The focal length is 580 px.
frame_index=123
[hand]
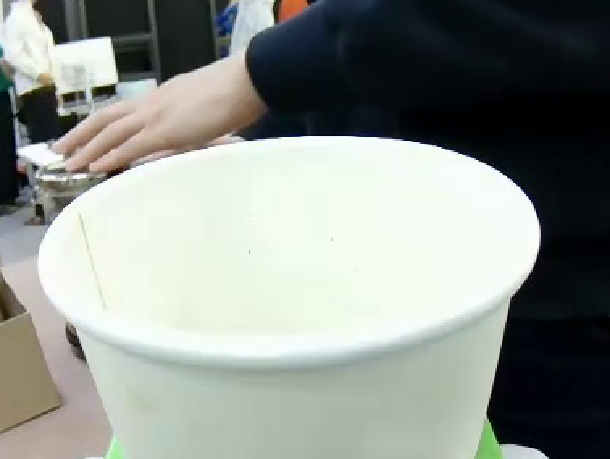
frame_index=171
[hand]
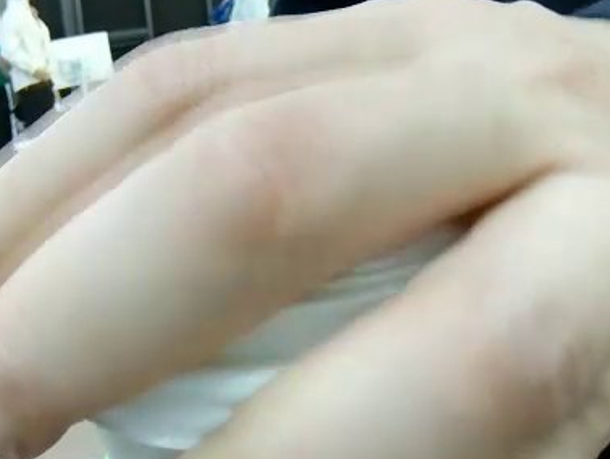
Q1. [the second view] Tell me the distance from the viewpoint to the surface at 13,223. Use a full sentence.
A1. The surface at 13,223 appears at a camera distance of 8.0 cm.

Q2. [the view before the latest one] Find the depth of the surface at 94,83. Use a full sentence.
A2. The surface at 94,83 appears at a camera distance of 476.8 cm.

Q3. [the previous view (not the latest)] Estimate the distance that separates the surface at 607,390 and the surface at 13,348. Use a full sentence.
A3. distance from the surface at 607,390 to the surface at 13,348 is roughly 43.7 cm

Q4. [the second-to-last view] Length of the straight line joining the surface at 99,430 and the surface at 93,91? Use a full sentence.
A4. The straight-line distance between the surface at 99,430 and the surface at 93,91 is 505.9 cm.

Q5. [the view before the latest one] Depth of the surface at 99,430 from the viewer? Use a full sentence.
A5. Looking through the camera, the surface at 99,430 is about 42.7 cm away.

